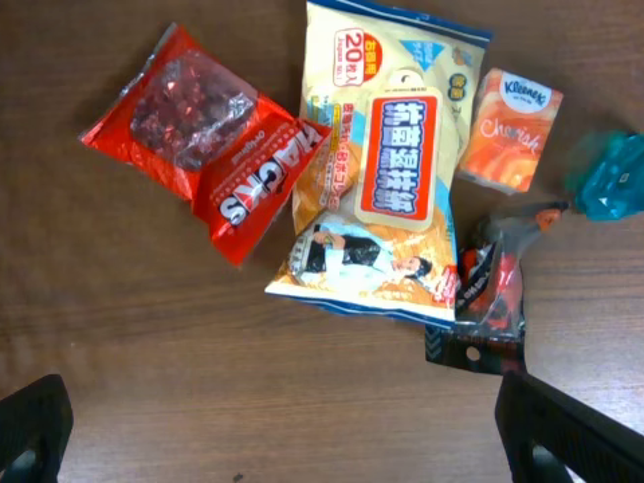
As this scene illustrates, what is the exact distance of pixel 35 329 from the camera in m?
0.322

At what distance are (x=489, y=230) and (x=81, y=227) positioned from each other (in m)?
0.302

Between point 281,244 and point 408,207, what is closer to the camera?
point 408,207

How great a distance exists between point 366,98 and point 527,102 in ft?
0.366

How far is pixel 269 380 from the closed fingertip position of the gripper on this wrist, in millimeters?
252

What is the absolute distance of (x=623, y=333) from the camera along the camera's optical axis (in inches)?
13.72

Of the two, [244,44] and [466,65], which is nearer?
[466,65]

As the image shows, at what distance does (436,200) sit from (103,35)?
28.0 cm

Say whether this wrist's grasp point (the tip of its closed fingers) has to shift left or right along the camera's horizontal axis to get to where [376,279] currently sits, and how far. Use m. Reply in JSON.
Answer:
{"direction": "right", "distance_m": 0.044}

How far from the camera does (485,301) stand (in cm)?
30.8

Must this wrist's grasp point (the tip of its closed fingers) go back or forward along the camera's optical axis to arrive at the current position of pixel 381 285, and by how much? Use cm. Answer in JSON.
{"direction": "forward", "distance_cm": 20.1}

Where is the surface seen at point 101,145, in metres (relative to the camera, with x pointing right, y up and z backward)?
(-0.156, 0.068, -0.295)

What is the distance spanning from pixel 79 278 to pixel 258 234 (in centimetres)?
15.5

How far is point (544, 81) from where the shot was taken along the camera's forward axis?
0.344 m

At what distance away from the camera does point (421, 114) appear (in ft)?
0.972

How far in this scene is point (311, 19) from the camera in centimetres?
30.8

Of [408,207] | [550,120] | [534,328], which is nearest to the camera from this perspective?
[408,207]

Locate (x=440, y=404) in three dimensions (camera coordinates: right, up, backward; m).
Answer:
(0.090, -0.125, -0.341)

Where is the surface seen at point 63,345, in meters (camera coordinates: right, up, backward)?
(-0.202, -0.082, -0.324)

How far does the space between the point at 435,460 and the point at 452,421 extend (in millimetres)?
33

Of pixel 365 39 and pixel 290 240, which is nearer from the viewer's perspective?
pixel 365 39

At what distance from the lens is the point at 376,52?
300 millimetres

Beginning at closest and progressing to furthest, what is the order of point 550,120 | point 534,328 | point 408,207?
point 408,207 → point 550,120 → point 534,328

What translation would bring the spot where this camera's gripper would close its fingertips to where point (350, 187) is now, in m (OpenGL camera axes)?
(0.028, 0.071, -0.202)

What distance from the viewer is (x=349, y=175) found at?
0.300 metres

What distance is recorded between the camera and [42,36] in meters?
0.322

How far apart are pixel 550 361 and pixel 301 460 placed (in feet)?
0.677
